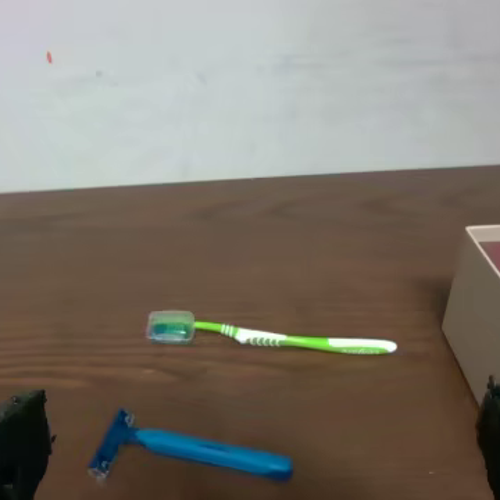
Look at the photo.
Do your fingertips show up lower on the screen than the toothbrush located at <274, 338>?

yes

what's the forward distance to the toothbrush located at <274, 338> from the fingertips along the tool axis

0.210 meters

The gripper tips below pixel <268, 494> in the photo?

no

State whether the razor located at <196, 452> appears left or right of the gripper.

left

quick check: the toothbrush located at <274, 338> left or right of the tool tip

right

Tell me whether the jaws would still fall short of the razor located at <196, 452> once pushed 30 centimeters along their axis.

no

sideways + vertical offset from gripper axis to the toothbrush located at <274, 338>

right 0.015 meters, then down 0.139 meters

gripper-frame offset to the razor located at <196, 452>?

left 0.033 meters, then down 0.146 meters, then forward 0.111 meters

